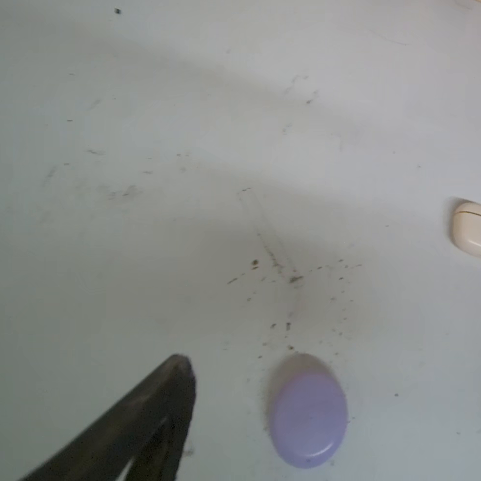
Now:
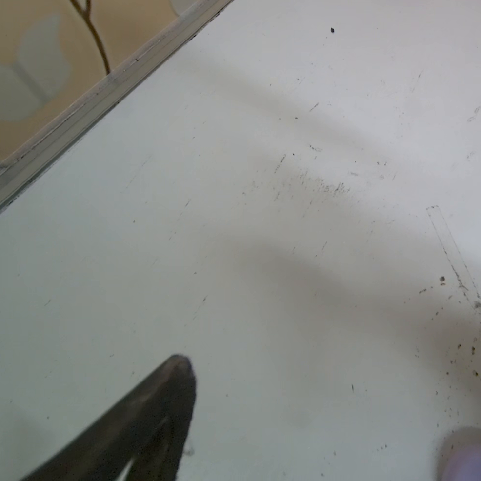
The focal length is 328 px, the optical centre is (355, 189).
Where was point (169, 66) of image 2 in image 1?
out of view
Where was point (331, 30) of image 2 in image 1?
[116, 11]
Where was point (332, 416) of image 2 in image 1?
hidden
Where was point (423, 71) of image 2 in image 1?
[233, 46]
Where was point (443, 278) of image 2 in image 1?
[255, 261]
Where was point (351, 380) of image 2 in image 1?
hidden
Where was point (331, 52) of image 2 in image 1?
[117, 38]
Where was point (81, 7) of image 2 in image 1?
out of view
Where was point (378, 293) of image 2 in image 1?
[179, 295]
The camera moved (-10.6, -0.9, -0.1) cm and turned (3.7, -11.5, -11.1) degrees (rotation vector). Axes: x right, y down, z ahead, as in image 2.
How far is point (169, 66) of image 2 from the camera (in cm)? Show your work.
Same point in image 1: out of view, so can't triangulate
Depth ≈ 31.1 cm
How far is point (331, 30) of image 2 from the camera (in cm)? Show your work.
Same point in image 1: (116, 11)
Lens distortion: small, but non-square pixels can throw off triangulation
Depth ≈ 37.3 cm
